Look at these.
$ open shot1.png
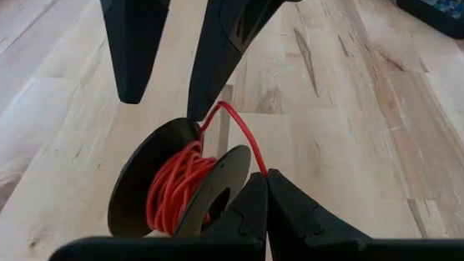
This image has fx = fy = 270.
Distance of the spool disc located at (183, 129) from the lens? ~12.7 cm.
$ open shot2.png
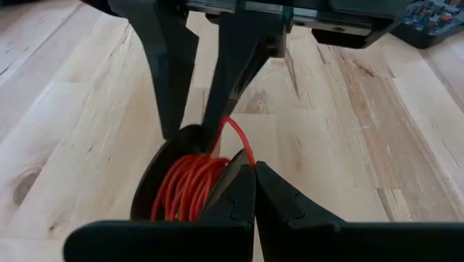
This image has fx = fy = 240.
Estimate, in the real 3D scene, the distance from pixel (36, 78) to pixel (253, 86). ~22.1 cm.
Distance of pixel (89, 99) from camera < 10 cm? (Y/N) N.
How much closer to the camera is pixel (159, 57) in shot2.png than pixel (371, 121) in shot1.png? 7.9 cm.
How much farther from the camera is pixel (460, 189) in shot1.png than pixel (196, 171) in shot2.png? 4.7 cm.
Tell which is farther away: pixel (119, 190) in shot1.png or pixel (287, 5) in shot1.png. Pixel (287, 5) in shot1.png.
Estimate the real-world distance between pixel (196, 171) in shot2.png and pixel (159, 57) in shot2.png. ~6.5 cm.
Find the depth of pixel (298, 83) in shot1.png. ~23.3 cm.
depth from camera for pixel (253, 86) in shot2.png ~23.4 cm.
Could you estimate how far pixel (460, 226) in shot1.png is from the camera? ~15.4 cm.
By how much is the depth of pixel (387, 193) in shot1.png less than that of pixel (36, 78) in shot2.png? 6.9 cm.
